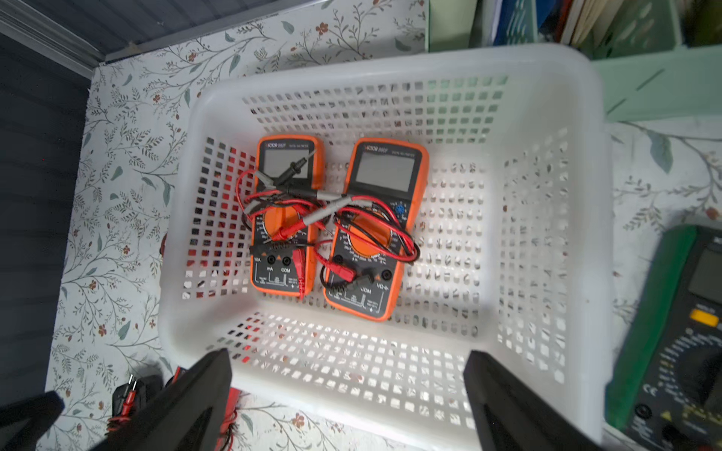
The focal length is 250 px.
In my own camera frame, to point at the orange multimeter located at <387, 174> I have to go up.
In the gripper's forward direction, the gap from the tips to the white perforated plastic basket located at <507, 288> measures 4.9 inches.
The gripper's remaining advance to be level with the orange multimeter located at <387, 174> is 7.7 inches.
Measured against the claw, the white perforated plastic basket lies right.
